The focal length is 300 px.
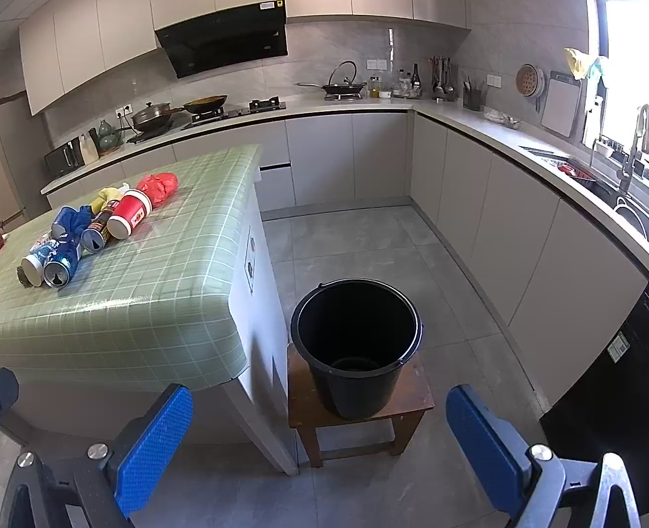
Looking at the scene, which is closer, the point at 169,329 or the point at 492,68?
the point at 169,329

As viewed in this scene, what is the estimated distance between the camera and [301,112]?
1750 mm

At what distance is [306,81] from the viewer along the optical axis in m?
2.052

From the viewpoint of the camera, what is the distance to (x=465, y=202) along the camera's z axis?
1.430 meters

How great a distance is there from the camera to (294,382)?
2.307ft

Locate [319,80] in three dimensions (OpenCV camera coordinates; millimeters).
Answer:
(-35, -1446, 2057)

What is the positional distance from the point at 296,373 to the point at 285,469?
0.387m

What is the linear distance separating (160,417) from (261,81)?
2.470 metres

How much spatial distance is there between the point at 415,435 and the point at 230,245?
3.079 ft

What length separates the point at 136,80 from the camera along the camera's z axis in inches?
69.85

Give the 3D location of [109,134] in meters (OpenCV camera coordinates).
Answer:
(-1.754, -1.146, 1.886)

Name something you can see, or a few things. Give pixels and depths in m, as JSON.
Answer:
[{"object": "green checked table", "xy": [143, 305], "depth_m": 0.327}, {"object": "red paper cup", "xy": [131, 214], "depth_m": 0.464}, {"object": "black bucket", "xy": [355, 344], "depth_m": 0.704}, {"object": "blue can", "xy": [63, 261], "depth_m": 0.359}, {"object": "kitchen counter", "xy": [486, 126], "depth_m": 1.267}, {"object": "red bag", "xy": [158, 187], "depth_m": 0.557}]

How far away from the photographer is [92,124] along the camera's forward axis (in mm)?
1882

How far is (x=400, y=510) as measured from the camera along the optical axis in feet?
2.347

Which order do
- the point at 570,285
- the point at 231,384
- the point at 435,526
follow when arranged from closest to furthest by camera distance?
the point at 231,384, the point at 435,526, the point at 570,285

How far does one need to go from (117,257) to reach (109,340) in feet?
0.528

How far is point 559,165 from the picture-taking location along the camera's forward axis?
98.7 centimetres

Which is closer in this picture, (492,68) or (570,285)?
(570,285)
